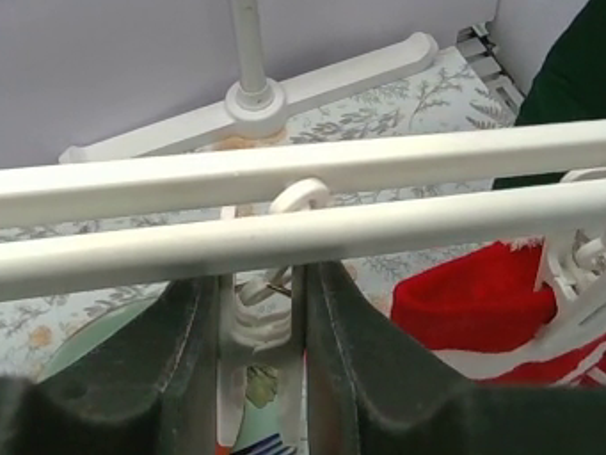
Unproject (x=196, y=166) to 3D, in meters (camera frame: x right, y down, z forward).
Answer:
(-0.018, -0.010, 0.117)

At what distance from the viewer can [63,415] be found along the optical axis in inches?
1.57

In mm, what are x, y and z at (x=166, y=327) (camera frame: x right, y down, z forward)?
(-19, 14, 96)

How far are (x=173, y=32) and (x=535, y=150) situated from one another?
49.2cm

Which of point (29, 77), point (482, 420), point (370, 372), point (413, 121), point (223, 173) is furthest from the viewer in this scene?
point (413, 121)

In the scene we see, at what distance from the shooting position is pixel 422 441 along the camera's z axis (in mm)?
41

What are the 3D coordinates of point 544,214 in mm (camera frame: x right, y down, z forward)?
(44, -3, 130)

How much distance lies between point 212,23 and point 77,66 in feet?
0.391

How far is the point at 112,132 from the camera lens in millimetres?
641

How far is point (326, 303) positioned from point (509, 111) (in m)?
0.612

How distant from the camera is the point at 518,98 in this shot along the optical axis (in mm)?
688

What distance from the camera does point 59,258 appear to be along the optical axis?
10.7cm

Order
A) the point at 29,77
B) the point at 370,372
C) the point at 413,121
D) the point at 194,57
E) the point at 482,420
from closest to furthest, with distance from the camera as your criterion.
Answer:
1. the point at 482,420
2. the point at 370,372
3. the point at 29,77
4. the point at 194,57
5. the point at 413,121

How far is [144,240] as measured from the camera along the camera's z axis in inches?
4.40

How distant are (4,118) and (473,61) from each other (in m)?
0.456

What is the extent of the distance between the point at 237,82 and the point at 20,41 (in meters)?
0.204

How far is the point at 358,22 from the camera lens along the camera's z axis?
0.653 m

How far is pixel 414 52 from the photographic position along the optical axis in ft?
2.225

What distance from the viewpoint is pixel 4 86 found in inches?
21.71

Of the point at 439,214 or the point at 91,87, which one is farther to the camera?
the point at 91,87

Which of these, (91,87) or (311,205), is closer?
(311,205)

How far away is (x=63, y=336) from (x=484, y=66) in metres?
0.479

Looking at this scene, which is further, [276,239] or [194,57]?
[194,57]
